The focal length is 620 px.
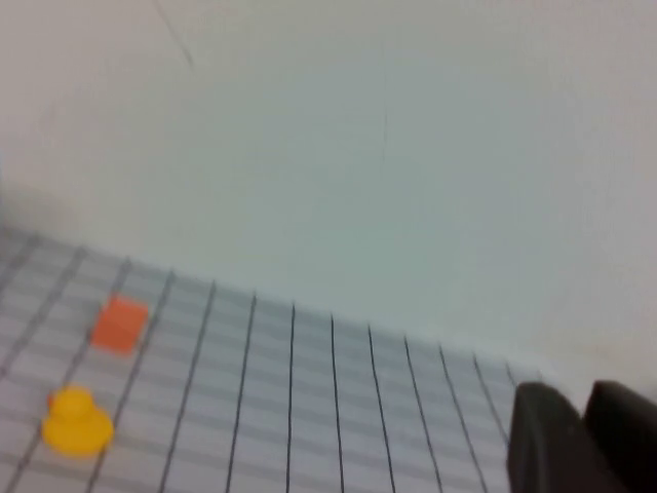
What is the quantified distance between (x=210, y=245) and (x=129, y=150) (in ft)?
0.457

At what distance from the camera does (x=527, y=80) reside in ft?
2.048

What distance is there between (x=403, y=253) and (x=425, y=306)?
0.086m

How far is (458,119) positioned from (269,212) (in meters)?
0.226

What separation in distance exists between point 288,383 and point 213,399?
9.2 centimetres

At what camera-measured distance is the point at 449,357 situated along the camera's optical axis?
0.818 m

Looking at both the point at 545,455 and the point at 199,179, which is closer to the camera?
the point at 545,455

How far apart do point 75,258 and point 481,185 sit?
462 millimetres

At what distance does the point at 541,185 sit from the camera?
2.250 ft

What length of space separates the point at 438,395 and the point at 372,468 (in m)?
0.171

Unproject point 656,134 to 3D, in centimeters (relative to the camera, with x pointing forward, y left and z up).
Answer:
(65.6, -35.2, 12.6)

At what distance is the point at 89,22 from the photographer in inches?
23.10

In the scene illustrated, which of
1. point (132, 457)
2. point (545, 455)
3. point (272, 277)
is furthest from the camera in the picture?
point (272, 277)

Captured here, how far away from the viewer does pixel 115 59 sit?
23.82 inches

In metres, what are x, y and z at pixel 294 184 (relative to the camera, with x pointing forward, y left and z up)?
(0.679, 0.029, 0.076)

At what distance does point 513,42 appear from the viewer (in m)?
0.604

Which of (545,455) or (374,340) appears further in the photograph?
(374,340)

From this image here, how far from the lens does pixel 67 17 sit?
0.584 m

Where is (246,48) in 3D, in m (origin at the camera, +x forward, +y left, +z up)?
(0.603, 0.071, 0.199)

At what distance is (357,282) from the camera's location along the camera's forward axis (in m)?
0.751

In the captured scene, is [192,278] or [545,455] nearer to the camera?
[545,455]

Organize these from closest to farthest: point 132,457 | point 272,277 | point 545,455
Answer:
point 545,455 → point 132,457 → point 272,277

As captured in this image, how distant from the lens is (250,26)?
592mm
